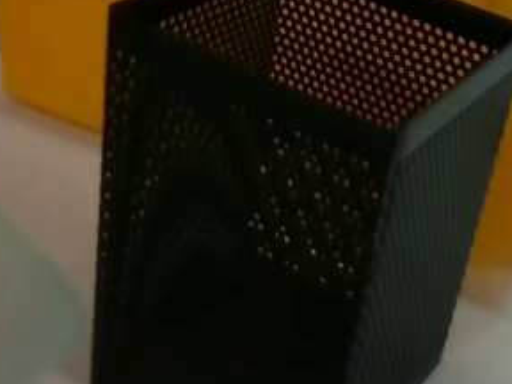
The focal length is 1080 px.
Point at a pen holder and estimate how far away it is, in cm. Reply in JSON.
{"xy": [308, 105], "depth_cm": 21.2}
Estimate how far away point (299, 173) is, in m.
0.22
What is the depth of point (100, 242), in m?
0.26
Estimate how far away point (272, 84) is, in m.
0.21
